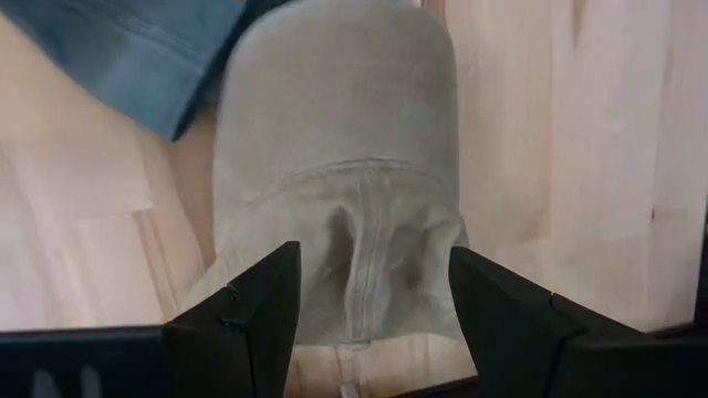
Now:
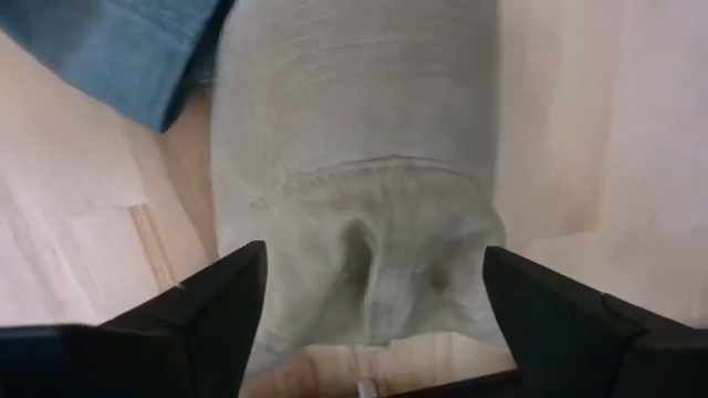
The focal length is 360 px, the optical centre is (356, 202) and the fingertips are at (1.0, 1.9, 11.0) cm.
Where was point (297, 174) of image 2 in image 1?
[289, 173]
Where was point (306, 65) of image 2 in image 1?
[302, 85]
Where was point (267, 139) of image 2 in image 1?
[265, 146]
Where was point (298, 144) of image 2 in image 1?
[292, 149]
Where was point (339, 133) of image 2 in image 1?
[326, 139]
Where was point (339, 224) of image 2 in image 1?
[325, 217]
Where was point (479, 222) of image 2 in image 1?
[443, 214]
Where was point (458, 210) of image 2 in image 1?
[426, 206]
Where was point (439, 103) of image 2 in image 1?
[409, 116]
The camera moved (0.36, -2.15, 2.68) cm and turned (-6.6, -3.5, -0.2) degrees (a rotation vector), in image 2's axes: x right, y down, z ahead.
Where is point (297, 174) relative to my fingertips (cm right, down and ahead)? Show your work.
Match in image 1: (289, 173)
Lens distortion: small
Corrected for the turn = (289, 173) rotated by (6.6, 3.5, 0.2) degrees = (311, 131)
Shift in y = 131 − 174 = -43 px
Pixels from centre = 131 − 202 = -71 px
Depth = (focal length × move down − pixels from centre × move ahead) ÷ shift = (360 × (-2.15) − (-71) × 2.68) ÷ (-43) = (-774 − (-190.28)) ÷ (-43) = -583.72 ÷ (-43) = 13.6 cm
Right of the camera = (x − centre x) × depth ÷ focal length = (297 − 356) × 13.6 ÷ 360 = -2.2 cm
Down from the camera = (y − centre y) × depth ÷ focal length = (174 − 202) × 13.6 ÷ 360 = -1.1 cm
Offset = (right, down, depth) − fingertips = (-2.2, -1.1, 13.6) − (1.0, 1.9, 11.0) = (-3.2, -3.0, 2.6) cm
Between the fingers? no
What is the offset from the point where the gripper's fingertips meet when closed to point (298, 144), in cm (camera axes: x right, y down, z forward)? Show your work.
Match in image 1: (292, 149)
Lens distortion: small
Corrected for the turn = (292, 149) rotated by (6.6, 3.5, 0.2) degrees = (313, 106)
Shift in y = 106 − 144 = -38 px
Pixels from centre = 106 − 202 = -96 px
Depth = (focal length × move down − pixels from centre × move ahead) ÷ shift = (360 × (-2.15) − (-96) × 2.68) ÷ (-38) = (-774 − (-257.28)) ÷ (-38) = -516.72 ÷ (-38) = 13.6 cm
Right of the camera = (x − centre x) × depth ÷ focal length = (298 − 356) × 13.6 ÷ 360 = -2.2 cm
Down from the camera = (y − centre y) × depth ÷ focal length = (144 − 202) × 13.6 ÷ 360 = -2.2 cm
Offset = (right, down, depth) − fingertips = (-2.2, -2.2, 13.6) − (1.0, 1.9, 11.0) = (-3.2, -4.1, 2.6) cm
Between the fingers? no
